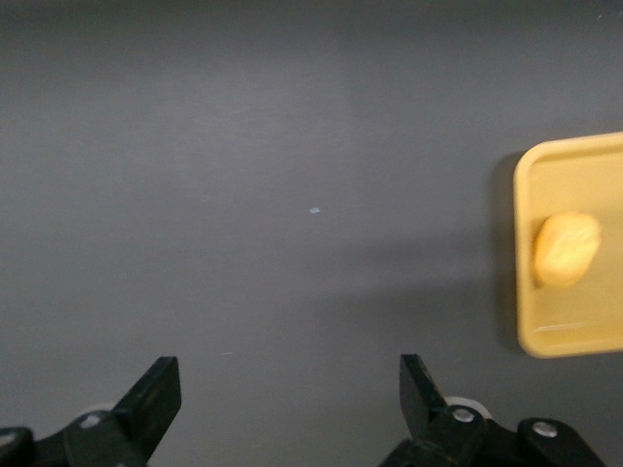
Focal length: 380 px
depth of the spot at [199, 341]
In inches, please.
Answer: About 19.7 in
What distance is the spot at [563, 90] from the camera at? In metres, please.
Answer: About 0.439 m
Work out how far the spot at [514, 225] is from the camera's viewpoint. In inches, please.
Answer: About 18.4 in
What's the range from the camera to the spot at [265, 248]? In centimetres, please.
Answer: About 47.8 cm
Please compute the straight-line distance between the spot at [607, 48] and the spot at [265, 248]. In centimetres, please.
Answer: About 46.4 cm
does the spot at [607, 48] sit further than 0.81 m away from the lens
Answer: No
